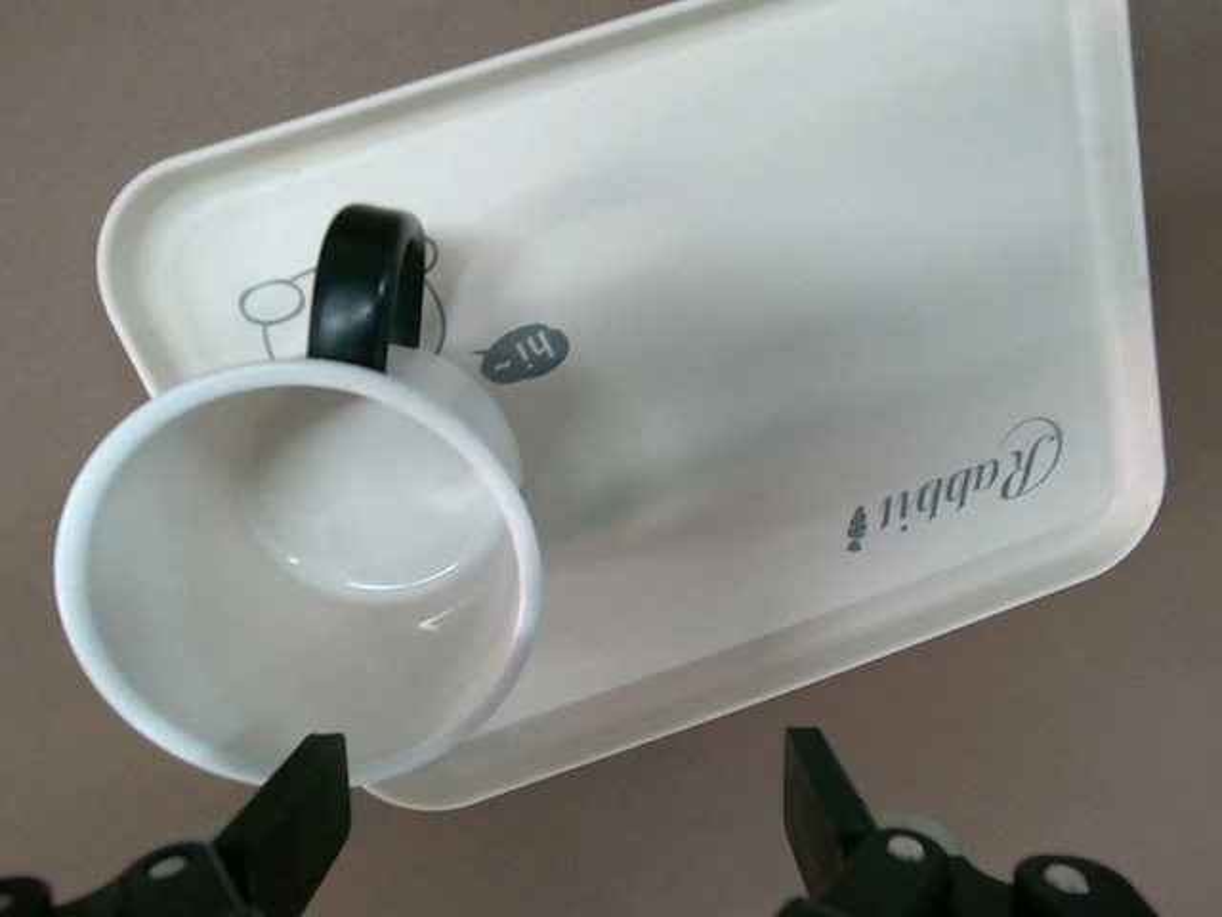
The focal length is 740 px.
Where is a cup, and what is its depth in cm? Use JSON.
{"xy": [296, 574], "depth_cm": 23.3}
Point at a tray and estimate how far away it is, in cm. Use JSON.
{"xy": [820, 287], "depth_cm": 23.9}
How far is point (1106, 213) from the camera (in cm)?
24.5
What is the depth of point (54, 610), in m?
0.23
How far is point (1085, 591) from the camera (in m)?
0.28
